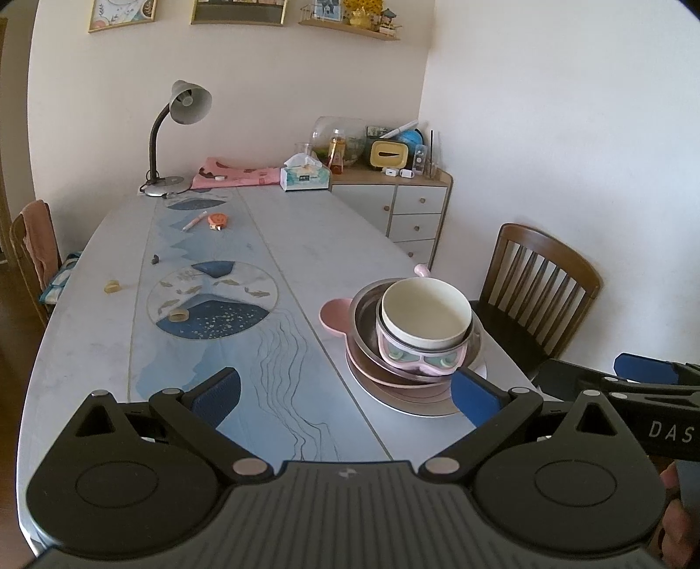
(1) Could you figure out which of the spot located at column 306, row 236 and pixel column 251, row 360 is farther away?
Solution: The spot located at column 306, row 236 is the more distant one.
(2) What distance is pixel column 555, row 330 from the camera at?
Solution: It's roughly 98.4 cm from the lens.
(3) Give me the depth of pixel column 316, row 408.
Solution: 38.8 cm, roughly.
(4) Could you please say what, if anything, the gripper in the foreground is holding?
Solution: Nothing; it is empty
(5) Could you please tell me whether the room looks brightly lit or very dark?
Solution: Fairly brightly lit
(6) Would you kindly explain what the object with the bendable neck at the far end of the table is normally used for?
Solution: It is a desk lamp, normally used to light up a work or reading area.
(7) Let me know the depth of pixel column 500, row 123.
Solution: The depth is 108.0 cm.
